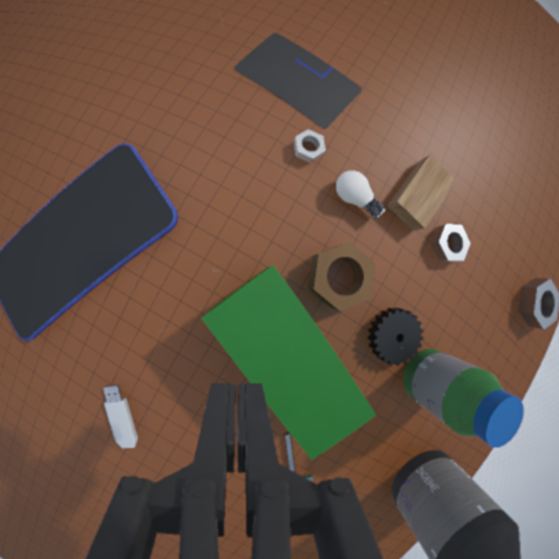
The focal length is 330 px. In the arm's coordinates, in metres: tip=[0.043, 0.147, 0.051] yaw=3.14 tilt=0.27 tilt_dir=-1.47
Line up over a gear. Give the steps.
Gear: at (388, 333)
Going straight down, the gripper lands at: (240, 356)
Gap right in the image ≈ 0.099 m
Gap up in the image ≈ 0.005 m
Image right, in the arm's axes = (cos(yaw), sin(yaw)) = (cos(3.14), sin(3.14)) = (-1.000, 0.002)
Image up, in the arm's axes = (-sin(yaw), cos(yaw)) = (-0.002, -1.000)
Move = gap right × image right + gap up × image up = 0.099 × (-1.000, 0.002) + 0.005 × (-0.002, -1.000) = (-0.099, -0.005) m
New position = tip + move = (0.043, 0.147) + (-0.099, -0.005) = (-0.056, 0.142) m
Length of the move = √((-0.099)² + (-0.005)²) = 0.099 m
Lined up before the move (within 0.02 m)? 0.099 ≥ 0.02, so no
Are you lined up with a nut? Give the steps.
Nut: at (359, 271)
Going straight down, the gripper lands at: (240, 356)
Gap right in the image ≈ 0.077 m
Gap up in the image ≈ 0.045 m
Image right, in the arm's axes = (cos(yaw), sin(yaw)) = (cos(3.14), sin(3.14)) = (-1.000, 0.002)
Image up, in the arm's axes = (-sin(yaw), cos(yaw)) = (-0.002, -1.000)
Move = gap right × image right + gap up × image up = 0.077 × (-1.000, 0.002) + 0.045 × (-0.002, -1.000) = (-0.077, -0.045) m
New position = tip + move = (0.043, 0.147) + (-0.077, -0.045) = (-0.034, 0.102) m
Length of the move = √((-0.077)² + (-0.045)²) = 0.089 m
Lined up (within 0.02 m)? 0.089 ≥ 0.02, so no
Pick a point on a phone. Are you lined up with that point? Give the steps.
Phone: at (80, 239)
Going straight down, the gripper lands at: (240, 356)
Gap right in the image ≈ -0.115 m
Gap up in the image ≈ 0.069 m
Image right, in the arm's axes = (cos(yaw), sin(yaw)) = (cos(3.14), sin(3.14)) = (-1.000, 0.002)
Image up, in the arm's axes = (-sin(yaw), cos(yaw)) = (-0.002, -1.000)
Move = gap right × image right + gap up × image up = -0.115 × (-1.000, 0.002) + 0.069 × (-0.002, -1.000) = (0.115, -0.069) m
New position = tip + move = (0.043, 0.147) + (0.115, -0.069) = (0.158, 0.078) m
Length of the move = √(0.115² + (-0.069)²) = 0.134 m
Lined up (within 0.02 m)? 0.134 ≥ 0.02, so no
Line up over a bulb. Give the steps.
Bulb: at (359, 192)
Going straight down, the gripper lands at: (240, 356)
Gap right in the image ≈ 0.075 m
Gap up in the image ≈ 0.096 m
Image right, in the arm's axes = (cos(yaw), sin(yaw)) = (cos(3.14), sin(3.14)) = (-1.000, 0.002)
Image up, in the arm's axes = (-sin(yaw), cos(yaw)) = (-0.002, -1.000)
Move = gap right × image right + gap up × image up = 0.075 × (-1.000, 0.002) + 0.096 × (-0.002, -1.000) = (-0.075, -0.096) m
New position = tip + move = (0.043, 0.147) + (-0.075, -0.096) = (-0.032, 0.051) m
Length of the move = √((-0.075)² + (-0.096)²) = 0.122 m
Lined up before the move (within 0.02 m)? 0.122 ≥ 0.02, so no
